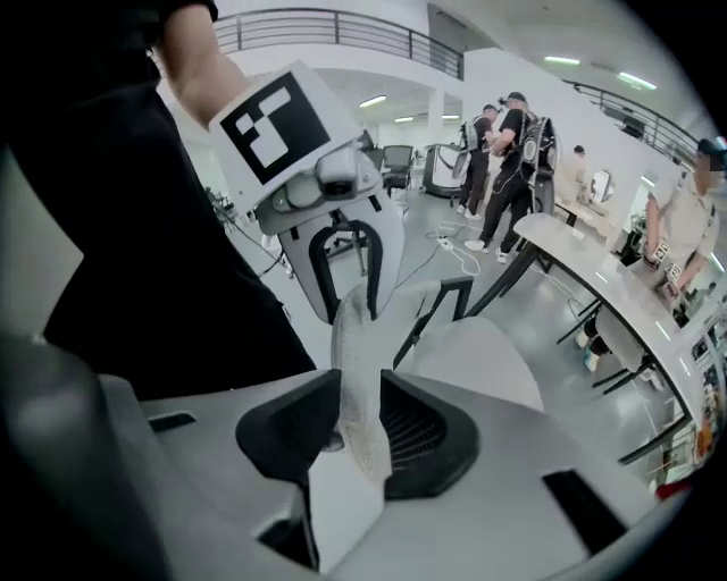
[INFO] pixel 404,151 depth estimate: 232.6 cm.
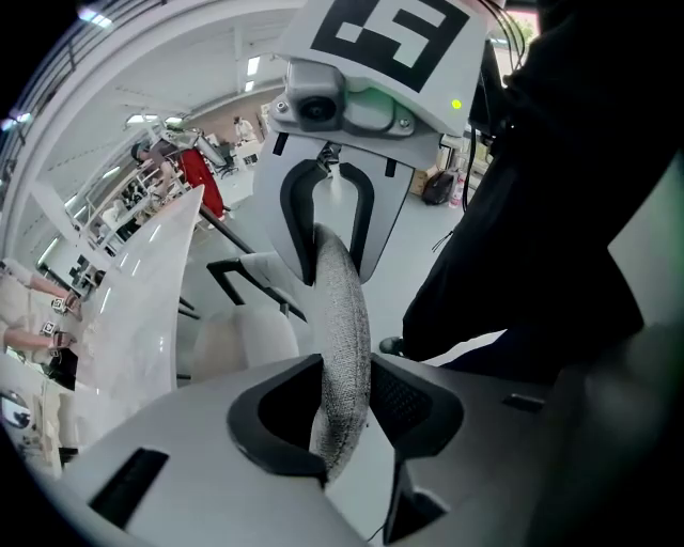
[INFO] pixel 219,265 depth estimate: 38.2 cm.
